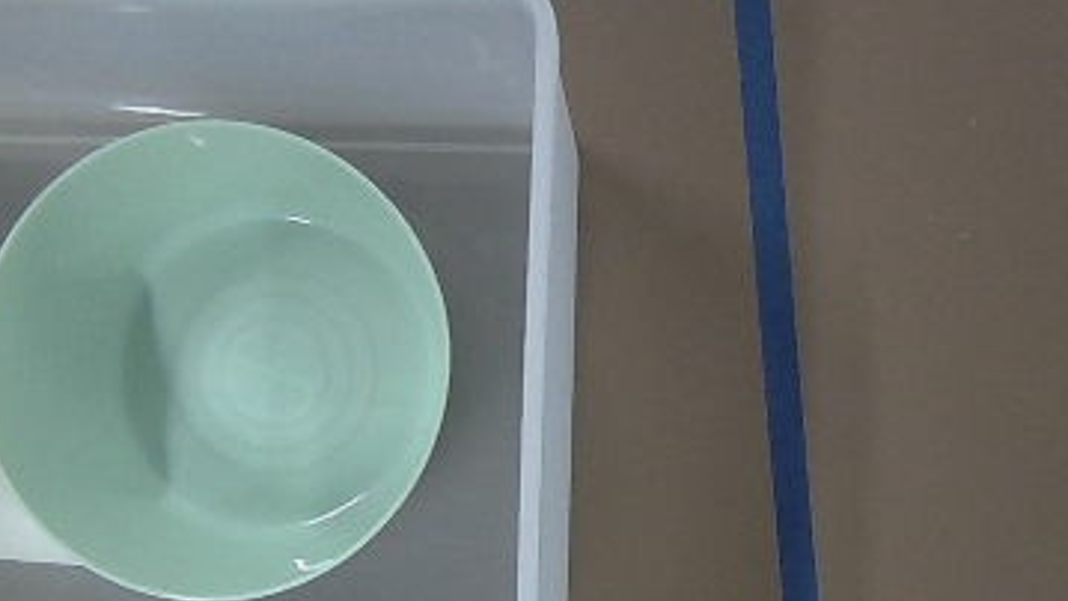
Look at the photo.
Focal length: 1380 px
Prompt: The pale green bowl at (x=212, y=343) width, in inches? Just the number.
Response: 4.6

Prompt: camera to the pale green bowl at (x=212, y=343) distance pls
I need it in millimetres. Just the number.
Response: 385

